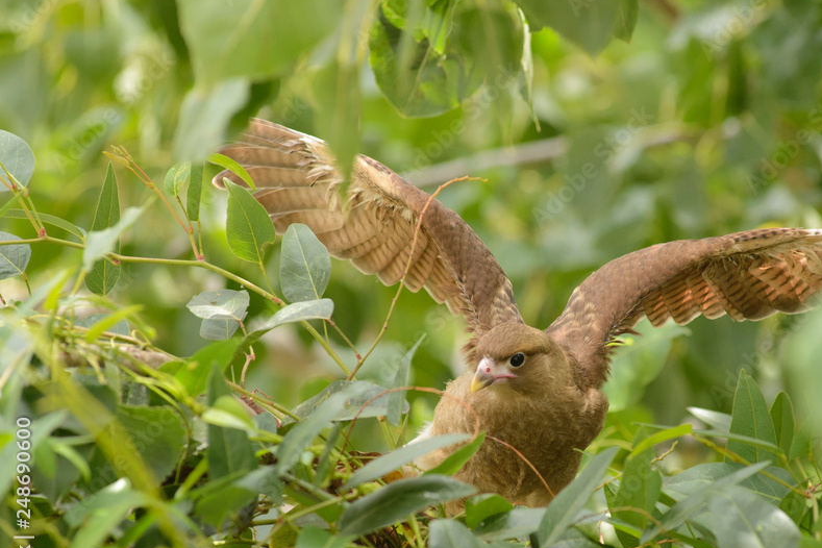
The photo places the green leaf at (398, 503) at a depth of 74.8 cm.
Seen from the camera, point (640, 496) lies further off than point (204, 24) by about 10.5 cm.
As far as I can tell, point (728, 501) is 76.0 cm from the camera.
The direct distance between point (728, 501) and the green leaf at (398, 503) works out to 20.2 cm.
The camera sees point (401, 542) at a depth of 84.7 cm.
